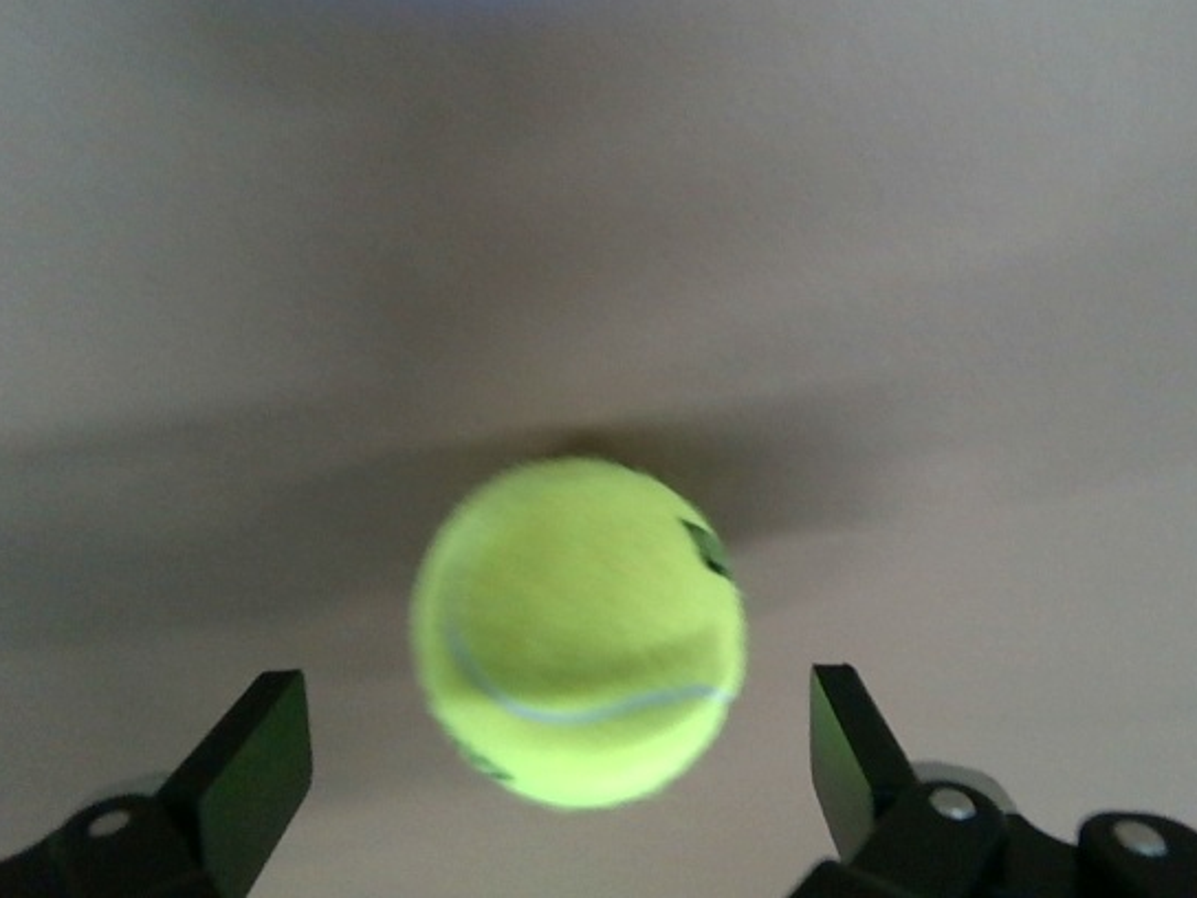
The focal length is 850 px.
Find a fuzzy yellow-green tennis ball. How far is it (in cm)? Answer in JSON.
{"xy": [575, 606], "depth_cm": 15.5}
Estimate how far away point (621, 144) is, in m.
0.165
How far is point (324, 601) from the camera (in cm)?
21.4
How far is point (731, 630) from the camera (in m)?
0.171
